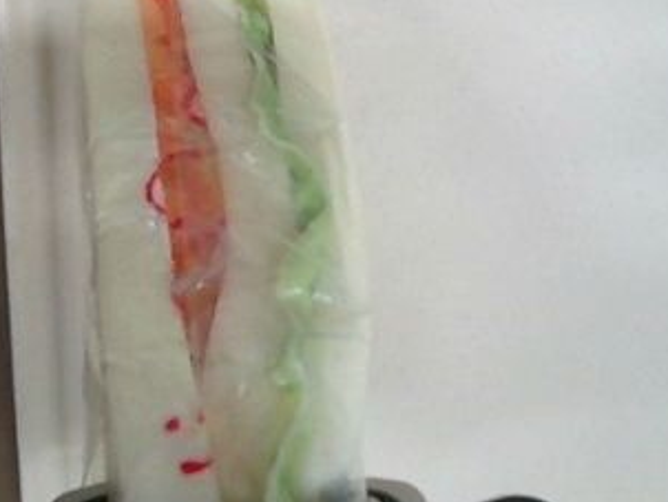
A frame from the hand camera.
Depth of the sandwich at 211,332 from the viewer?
~0.140 metres
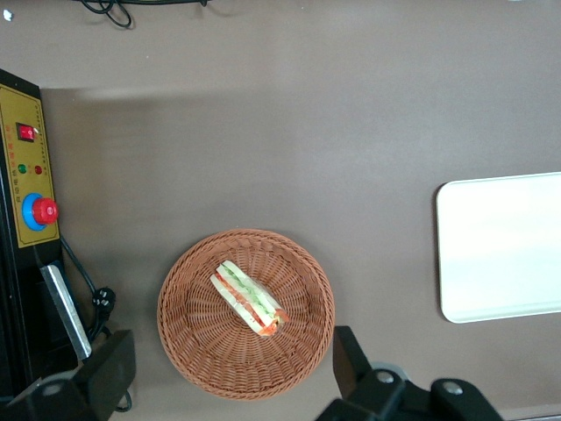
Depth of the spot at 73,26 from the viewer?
~0.571 metres
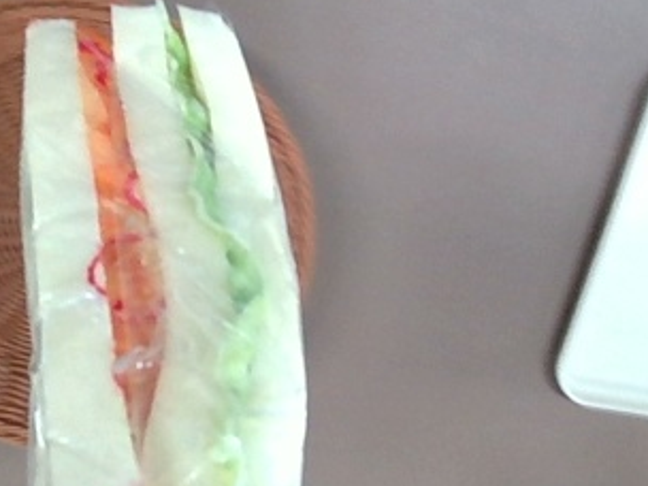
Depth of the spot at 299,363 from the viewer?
~0.139 metres
